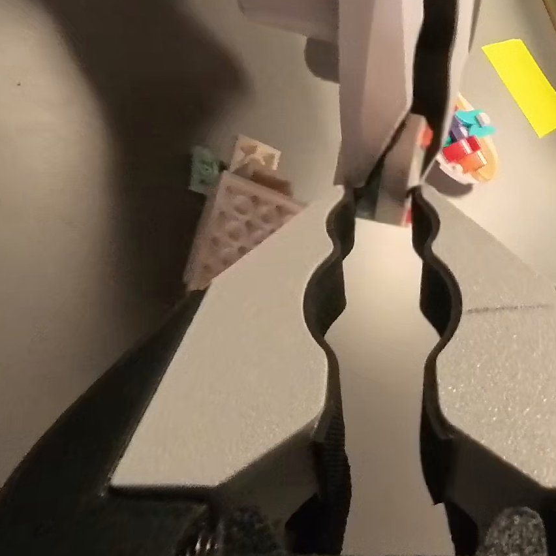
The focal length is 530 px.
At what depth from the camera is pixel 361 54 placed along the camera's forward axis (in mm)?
129

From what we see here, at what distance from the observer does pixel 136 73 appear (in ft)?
0.61

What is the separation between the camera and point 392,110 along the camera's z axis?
0.439 ft

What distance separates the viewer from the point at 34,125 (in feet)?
0.53

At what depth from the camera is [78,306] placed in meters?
0.15

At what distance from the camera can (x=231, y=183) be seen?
0.16 metres

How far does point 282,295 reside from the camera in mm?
97

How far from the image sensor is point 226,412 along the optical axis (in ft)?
0.26

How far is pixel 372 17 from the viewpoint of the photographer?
0.12 m
